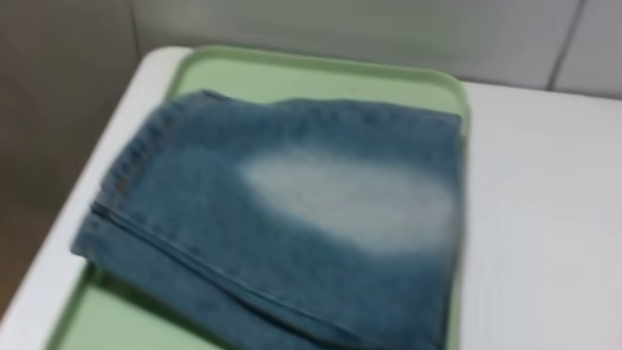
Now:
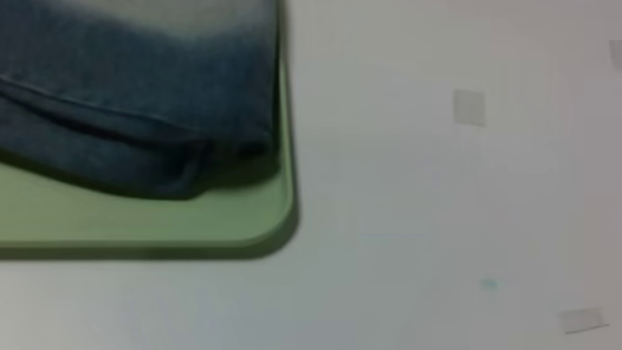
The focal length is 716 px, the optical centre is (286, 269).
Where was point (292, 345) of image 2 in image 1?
out of view
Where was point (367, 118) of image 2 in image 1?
[533, 341]
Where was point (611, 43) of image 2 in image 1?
out of view
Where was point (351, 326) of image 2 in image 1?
out of view
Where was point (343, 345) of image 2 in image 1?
out of view
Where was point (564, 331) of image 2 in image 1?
out of view
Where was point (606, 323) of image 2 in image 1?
out of view
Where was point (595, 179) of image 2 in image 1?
out of view
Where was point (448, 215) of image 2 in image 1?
out of view
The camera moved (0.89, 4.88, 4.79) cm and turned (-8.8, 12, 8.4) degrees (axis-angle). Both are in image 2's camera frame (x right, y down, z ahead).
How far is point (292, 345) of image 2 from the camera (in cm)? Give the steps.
Same point in image 1: out of view, so can't triangulate
Depth ≈ 36.5 cm
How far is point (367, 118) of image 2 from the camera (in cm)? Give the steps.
Same point in image 1: (533, 341)
Lens distortion: small
With the camera's turn undone = (533, 341) rotated by (8.8, -12, -8.4) degrees = (374, 206)
Disparity in y = 206 - 118 = 88 px
Pixels from centre = 206 - 269 = -63 px
Depth = (focal length × move down - pixels from centre × move ahead) / disparity = (716 × 4.88 - (-63) × 4.79) / 88 = (3494.08 - (-301.77)) / 88 = 3795.85 / 88 = 43.1 cm
